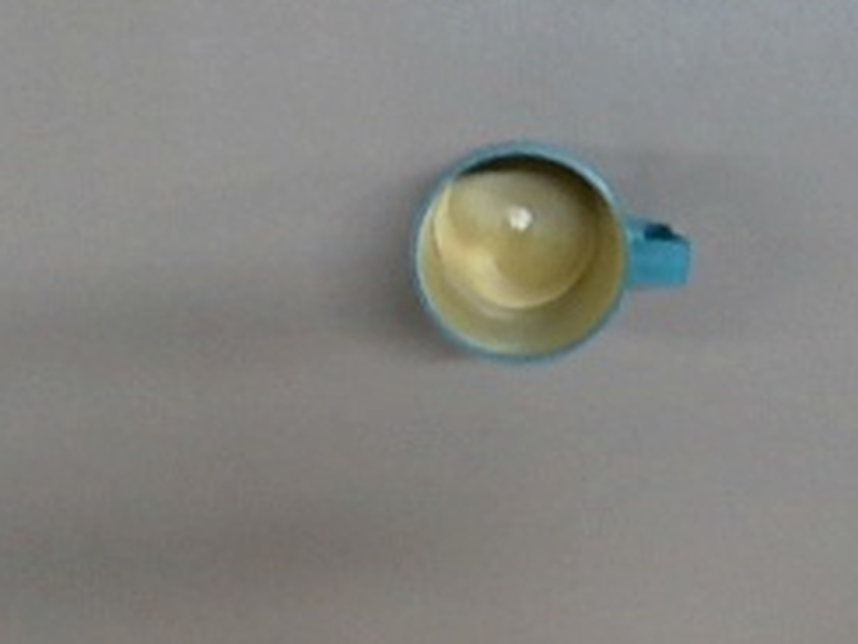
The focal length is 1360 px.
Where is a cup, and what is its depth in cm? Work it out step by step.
Location: (530, 257)
Edges: (425, 309), (615, 197)
Apparent size = √((615 - 425)² + (309 - 197)²) = 221 px
True size ≈ 9.3 cm
Distance = focal length · true size / apparent size = 1360 · 9.3 / 221 = 57.2 cm
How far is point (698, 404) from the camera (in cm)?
61.5
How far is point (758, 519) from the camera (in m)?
0.629
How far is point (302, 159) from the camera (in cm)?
59.1
